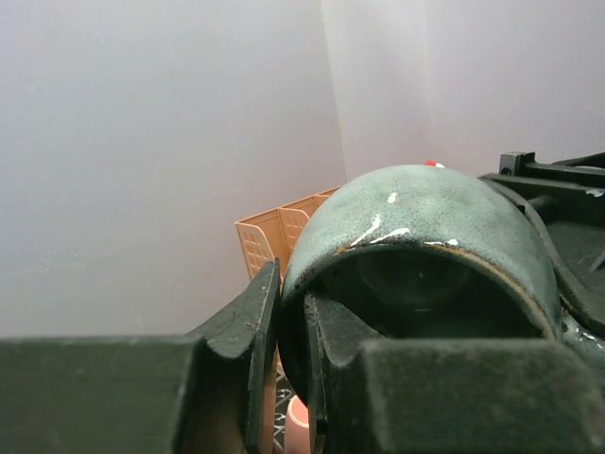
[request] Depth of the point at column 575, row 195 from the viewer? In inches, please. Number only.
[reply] 6.5
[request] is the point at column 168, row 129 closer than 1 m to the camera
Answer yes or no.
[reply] Yes.
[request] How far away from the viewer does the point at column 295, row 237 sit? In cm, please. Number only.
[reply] 61.1
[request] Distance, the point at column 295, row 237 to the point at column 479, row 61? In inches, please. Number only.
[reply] 15.6
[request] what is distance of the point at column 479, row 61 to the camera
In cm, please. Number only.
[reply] 56.6
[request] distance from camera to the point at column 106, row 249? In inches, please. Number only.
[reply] 22.5
